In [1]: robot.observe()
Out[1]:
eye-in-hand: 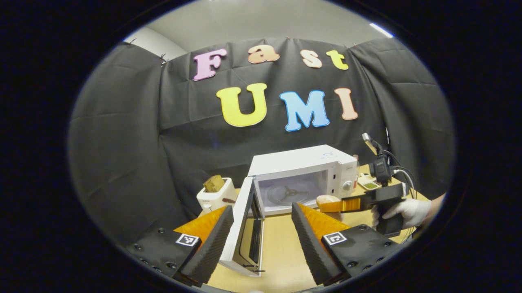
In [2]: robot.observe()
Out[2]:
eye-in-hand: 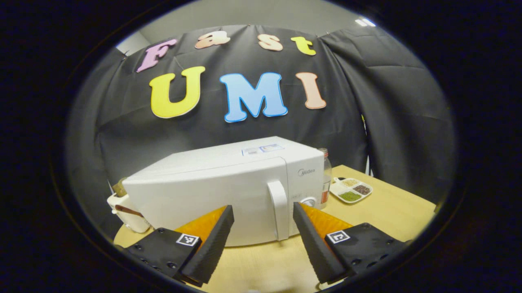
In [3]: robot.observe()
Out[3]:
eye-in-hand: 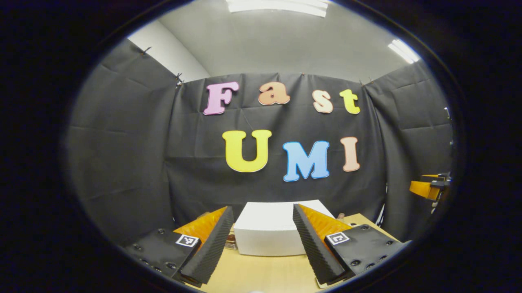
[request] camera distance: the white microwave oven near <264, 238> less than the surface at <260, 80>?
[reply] Yes
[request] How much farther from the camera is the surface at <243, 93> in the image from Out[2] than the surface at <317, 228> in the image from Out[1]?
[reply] 22.5 inches
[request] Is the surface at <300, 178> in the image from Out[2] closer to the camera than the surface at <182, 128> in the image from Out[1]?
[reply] Yes
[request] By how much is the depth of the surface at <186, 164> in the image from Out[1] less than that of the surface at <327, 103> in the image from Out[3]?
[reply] 7.5 inches
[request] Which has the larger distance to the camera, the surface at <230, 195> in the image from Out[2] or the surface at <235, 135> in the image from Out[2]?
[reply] The surface at <235, 135> in the image from Out[2]
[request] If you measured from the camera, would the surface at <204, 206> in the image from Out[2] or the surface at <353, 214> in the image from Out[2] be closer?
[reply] The surface at <204, 206> in the image from Out[2]
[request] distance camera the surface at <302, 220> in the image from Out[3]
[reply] About 4.0 inches
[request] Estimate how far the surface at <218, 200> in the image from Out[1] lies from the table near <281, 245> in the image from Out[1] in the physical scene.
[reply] About 12.9 inches
